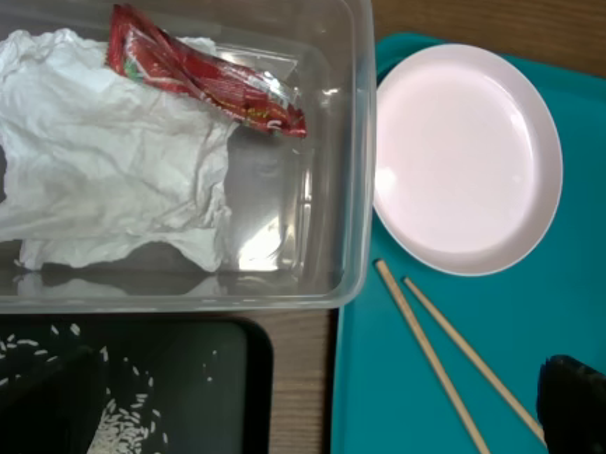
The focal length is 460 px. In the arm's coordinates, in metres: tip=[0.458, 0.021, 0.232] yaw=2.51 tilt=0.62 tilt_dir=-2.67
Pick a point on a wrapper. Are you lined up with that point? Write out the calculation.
Wrapper: at (203, 77)
Where the gripper would land if it went straight down: (227, 297)
Error right in the image ≈ -0.016 m
Error up in the image ≈ 0.138 m
Image right, in the arm's axes = (cos(yaw), sin(yaw)) = (cos(2.51), sin(2.51)) = (-0.807, 0.590)
Image up, in the arm's axes = (-sin(yaw), cos(yaw)) = (-0.590, -0.807)
Move = error right * image right + error up * image up = -0.016 * (-0.807, 0.590) + 0.138 * (-0.590, -0.807) = (-0.069, -0.121) m
New position = tip + move = (0.458, 0.021) + (-0.069, -0.121) = (0.389, -0.100) m
Length of the move = sqrt((-0.069)^2 + (-0.121)^2) = 0.139 m
Lined up (within 0.02 m)? 0.139 >= 0.02, so no
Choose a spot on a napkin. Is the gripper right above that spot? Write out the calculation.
Napkin: at (98, 168)
Where the gripper would land if it went straight down: (227, 297)
Error right in the image ≈ -0.075 m
Error up in the image ≈ 0.075 m
Image right, in the arm's axes = (cos(yaw), sin(yaw)) = (cos(2.51), sin(2.51)) = (-0.807, 0.590)
Image up, in the arm's axes = (-sin(yaw), cos(yaw)) = (-0.590, -0.807)
Move = error right * image right + error up * image up = -0.075 * (-0.807, 0.590) + 0.075 * (-0.590, -0.807) = (0.016, -0.105) m
New position = tip + move = (0.458, 0.021) + (0.016, -0.105) = (0.474, -0.084) m
Length of the move = sqrt(0.016^2 + (-0.105)^2) = 0.106 m
Lined up (within 0.02 m)? 0.106 >= 0.02, so no
